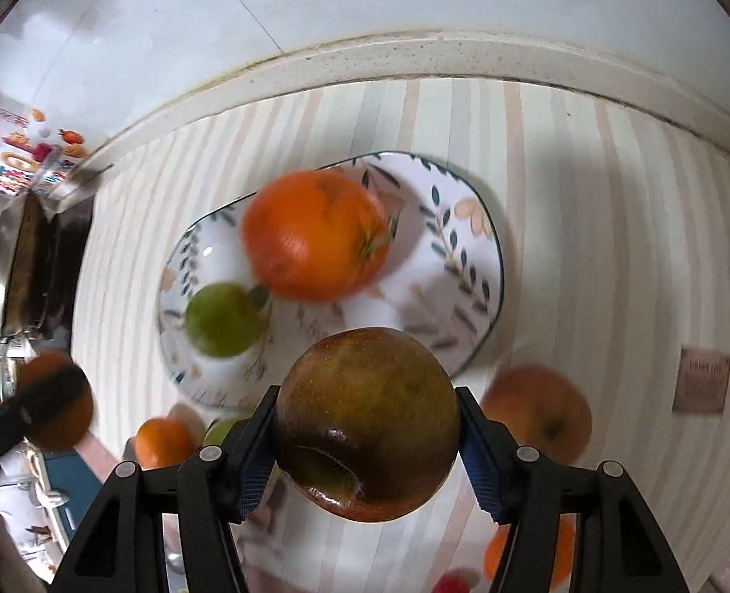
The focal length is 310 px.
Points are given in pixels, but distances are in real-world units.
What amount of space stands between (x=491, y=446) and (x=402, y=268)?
0.136 m

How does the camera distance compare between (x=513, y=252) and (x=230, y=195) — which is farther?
(x=230, y=195)

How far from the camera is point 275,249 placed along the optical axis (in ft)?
0.482

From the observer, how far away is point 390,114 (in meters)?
0.227

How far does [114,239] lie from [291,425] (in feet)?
1.479

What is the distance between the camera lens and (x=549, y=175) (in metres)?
0.182

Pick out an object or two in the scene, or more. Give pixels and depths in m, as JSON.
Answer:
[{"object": "leaf-patterned plate", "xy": [464, 252], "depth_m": 0.178}, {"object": "brownish-green apple", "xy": [368, 426], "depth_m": 0.072}, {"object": "orange fruit", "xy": [315, 234], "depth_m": 0.143}]

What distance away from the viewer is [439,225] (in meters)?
0.190

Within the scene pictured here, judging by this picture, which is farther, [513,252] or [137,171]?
[137,171]

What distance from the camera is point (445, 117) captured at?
0.696 feet

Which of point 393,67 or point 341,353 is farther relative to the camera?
point 393,67

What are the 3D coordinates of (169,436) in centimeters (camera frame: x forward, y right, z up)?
(21.3, -17.2, -12.0)

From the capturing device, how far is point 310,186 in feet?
0.471

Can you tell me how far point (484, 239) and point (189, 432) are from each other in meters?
0.293

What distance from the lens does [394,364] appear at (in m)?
0.084

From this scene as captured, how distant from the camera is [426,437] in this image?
0.076m

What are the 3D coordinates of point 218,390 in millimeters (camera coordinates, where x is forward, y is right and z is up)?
(217, -115, -72)

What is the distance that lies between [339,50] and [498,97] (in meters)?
0.140
